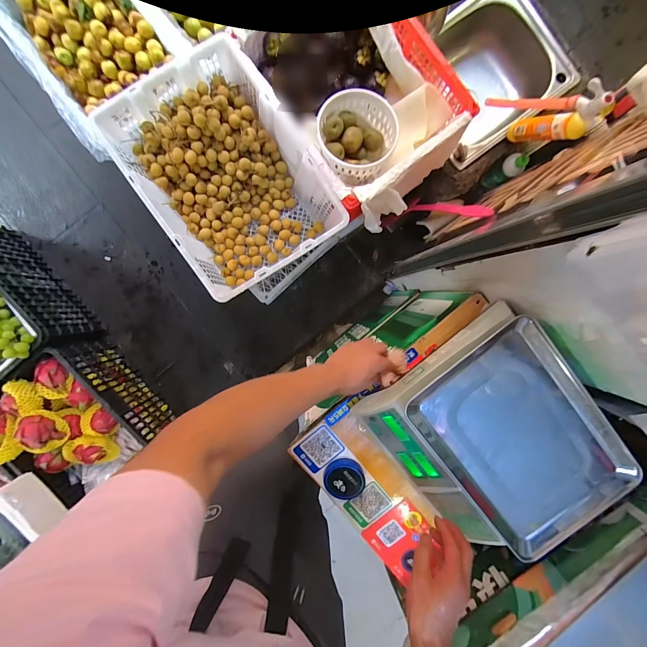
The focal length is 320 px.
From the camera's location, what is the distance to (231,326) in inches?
47.11

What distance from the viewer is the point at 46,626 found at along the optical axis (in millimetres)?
134

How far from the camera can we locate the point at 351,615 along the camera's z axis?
1473 millimetres

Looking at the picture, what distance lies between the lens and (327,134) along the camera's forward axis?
0.725 metres

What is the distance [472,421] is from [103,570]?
0.474 meters

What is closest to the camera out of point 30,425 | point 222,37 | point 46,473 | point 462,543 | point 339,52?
point 462,543

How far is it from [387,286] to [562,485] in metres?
0.832

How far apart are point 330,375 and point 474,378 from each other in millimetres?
219

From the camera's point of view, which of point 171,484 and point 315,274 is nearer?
point 171,484

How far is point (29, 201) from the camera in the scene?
117.8 centimetres

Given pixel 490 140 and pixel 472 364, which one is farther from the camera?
pixel 490 140

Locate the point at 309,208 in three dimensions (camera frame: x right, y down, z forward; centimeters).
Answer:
(-3.7, -31.2, 85.5)

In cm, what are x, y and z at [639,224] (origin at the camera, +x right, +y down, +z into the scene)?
(18.8, -5.9, 18.7)

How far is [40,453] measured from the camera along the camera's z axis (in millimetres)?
928

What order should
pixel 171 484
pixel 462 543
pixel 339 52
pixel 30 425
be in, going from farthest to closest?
pixel 30 425 > pixel 339 52 > pixel 462 543 > pixel 171 484

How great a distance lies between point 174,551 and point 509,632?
592 millimetres

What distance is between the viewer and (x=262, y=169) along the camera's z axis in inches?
31.18

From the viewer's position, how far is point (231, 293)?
0.698m

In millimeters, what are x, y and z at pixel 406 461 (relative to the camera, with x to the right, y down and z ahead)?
(149, 248, 566)

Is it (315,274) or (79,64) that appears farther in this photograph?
(315,274)

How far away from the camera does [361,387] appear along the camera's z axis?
518 mm

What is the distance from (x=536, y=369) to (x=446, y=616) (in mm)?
350

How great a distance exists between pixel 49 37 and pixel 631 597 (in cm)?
179.8
